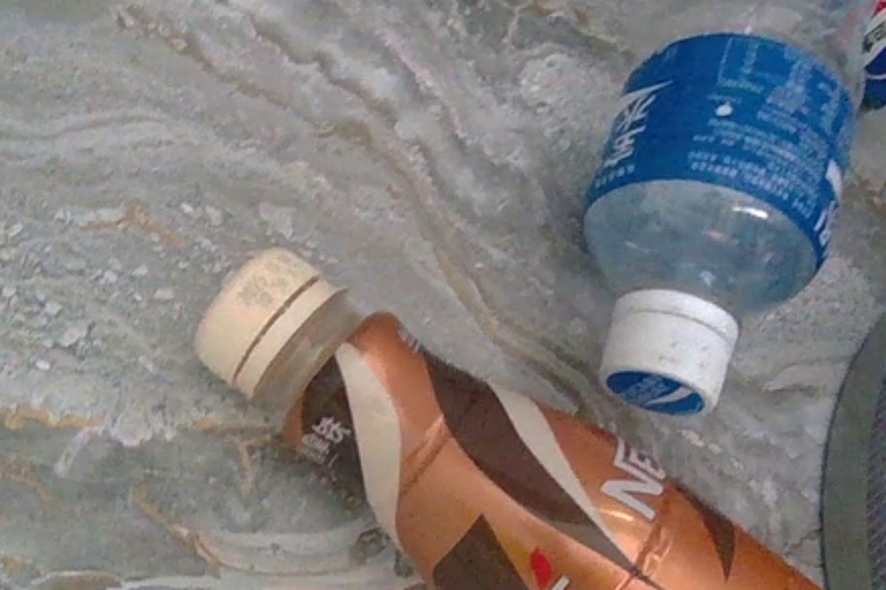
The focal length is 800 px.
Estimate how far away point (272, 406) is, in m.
0.174
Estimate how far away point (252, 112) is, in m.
0.207
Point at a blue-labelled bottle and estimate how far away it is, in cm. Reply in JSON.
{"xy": [714, 191], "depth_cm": 18.5}
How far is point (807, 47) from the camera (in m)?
0.200
